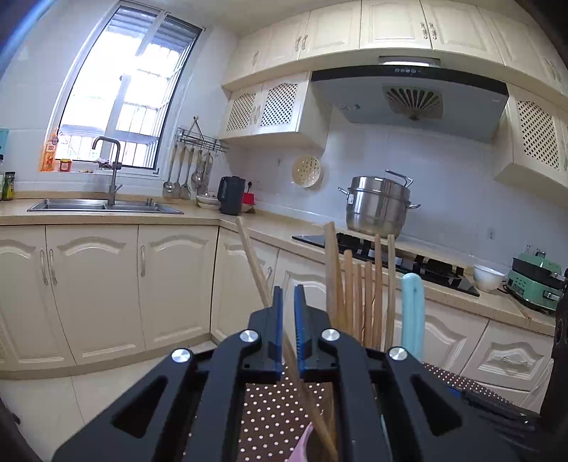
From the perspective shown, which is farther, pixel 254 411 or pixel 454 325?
pixel 454 325

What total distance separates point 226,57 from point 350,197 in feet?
5.105

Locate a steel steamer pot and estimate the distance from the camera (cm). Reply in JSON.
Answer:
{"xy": [378, 206], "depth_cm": 82.8}

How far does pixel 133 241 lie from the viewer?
0.739 m

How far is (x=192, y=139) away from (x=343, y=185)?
1086 millimetres

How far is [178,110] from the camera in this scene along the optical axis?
1.207 meters

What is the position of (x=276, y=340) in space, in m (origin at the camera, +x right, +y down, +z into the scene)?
(-0.004, 0.040, 0.079)

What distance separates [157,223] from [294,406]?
0.871 meters

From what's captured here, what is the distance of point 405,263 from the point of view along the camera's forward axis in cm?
72.7

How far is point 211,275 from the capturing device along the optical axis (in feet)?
3.681

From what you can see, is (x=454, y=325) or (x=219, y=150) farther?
(x=219, y=150)

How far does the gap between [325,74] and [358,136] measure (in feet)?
1.715

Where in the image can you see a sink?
(103, 206)

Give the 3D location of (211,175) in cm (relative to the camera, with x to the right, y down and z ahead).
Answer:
(-57.7, -48.1, 158.2)

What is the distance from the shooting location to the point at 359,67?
680mm

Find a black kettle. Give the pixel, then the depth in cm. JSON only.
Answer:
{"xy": [231, 195], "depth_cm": 127.7}

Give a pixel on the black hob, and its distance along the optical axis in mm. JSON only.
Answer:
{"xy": [404, 261], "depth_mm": 735}

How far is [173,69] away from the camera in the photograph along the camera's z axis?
45.69 inches

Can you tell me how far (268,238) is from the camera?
895 mm

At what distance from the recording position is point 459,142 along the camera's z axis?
835 millimetres
